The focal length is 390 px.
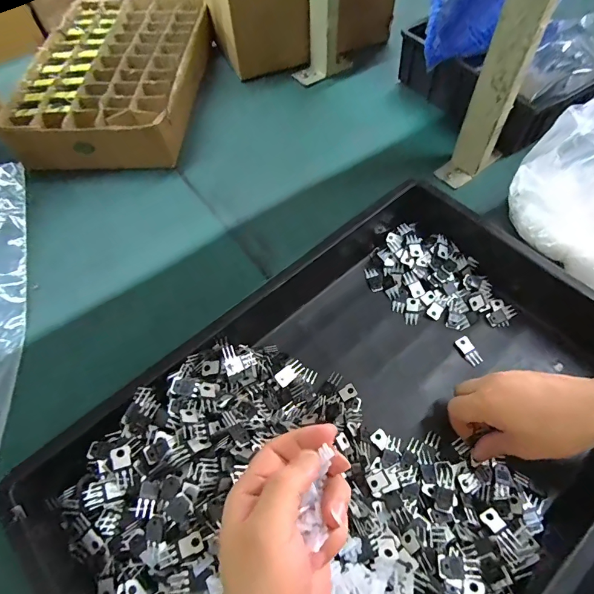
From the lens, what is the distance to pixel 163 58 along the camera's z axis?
705 mm

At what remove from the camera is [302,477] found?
8.79 inches

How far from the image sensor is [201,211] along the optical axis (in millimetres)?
599

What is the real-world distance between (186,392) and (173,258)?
0.270 meters

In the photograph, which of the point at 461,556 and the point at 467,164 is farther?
the point at 467,164

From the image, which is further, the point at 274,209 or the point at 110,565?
the point at 274,209

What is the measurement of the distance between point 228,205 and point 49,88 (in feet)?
1.156

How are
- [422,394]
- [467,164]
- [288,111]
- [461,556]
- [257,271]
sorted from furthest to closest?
[288,111]
[467,164]
[257,271]
[422,394]
[461,556]

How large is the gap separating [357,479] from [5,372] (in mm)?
429

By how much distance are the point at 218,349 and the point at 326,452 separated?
18.5cm

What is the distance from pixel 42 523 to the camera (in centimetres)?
33.1

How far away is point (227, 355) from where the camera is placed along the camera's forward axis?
405 millimetres

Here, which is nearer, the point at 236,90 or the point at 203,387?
the point at 203,387

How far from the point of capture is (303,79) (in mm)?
763

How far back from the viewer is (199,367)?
38.8 cm

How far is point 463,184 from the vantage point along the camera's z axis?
1.931 feet

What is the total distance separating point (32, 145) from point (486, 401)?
0.736 metres

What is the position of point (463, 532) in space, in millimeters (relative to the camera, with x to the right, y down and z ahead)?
(147, 208, 321)

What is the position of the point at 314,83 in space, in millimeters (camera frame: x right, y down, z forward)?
(36, -405, 763)

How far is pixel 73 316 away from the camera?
52.3cm

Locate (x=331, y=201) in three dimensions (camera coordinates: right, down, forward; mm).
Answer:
(51, -136, 565)

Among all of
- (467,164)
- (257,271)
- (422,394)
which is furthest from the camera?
(467,164)

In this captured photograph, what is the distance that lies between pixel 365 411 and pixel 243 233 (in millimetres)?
304
